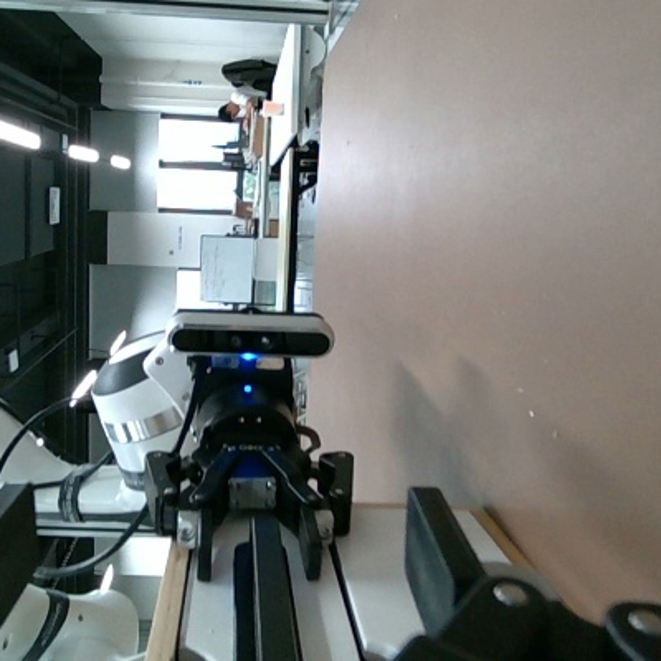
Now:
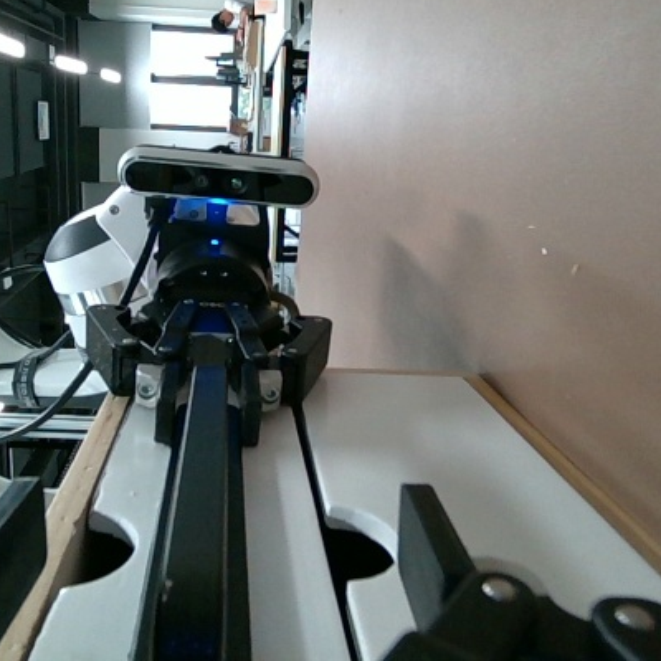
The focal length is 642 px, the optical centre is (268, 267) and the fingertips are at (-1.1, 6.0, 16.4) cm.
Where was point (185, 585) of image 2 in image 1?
out of view
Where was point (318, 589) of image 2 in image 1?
out of view
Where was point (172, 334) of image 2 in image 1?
[212, 477]
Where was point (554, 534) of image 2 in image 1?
out of view
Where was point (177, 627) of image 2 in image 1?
out of view
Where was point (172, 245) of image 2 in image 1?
[210, 390]
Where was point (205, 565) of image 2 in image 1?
out of view
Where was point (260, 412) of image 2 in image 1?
[320, 551]
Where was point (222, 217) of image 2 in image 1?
[252, 363]
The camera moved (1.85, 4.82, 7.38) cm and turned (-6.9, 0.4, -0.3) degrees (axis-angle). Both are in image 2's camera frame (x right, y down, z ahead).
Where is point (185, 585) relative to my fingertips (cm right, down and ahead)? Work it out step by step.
In image 1: out of view, so can't triangulate
Depth ≈ 14.6 cm
Right of the camera = (x − centre x) × depth / focal length = (185 − 268) × 14.6 / 642 = -1.9 cm
Down from the camera = (y − centre y) × depth / focal length = (585 − 267) × 14.6 / 642 = 7.2 cm
Offset = (right, down, depth) − fingertips = (-1.9, 7.2, 14.6) − (-1.1, 6.0, 16.4) = (-0.8, 1.2, -1.8) cm
Between the fingers? maybe
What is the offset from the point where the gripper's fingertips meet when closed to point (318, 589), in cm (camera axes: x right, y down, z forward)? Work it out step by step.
In image 1: out of view, so can't triangulate
Depth ≈ 18.9 cm
Right of the camera = (x − centre x) × depth / focal length = (318 − 268) × 18.9 / 642 = 1.5 cm
Down from the camera = (y − centre y) × depth / focal length = (589 − 267) × 18.9 / 642 = 9.5 cm
Offset = (right, down, depth) − fingertips = (1.5, 9.5, 18.9) − (-1.1, 6.0, 16.4) = (2.6, 3.5, 2.5) cm
Between the fingers? no
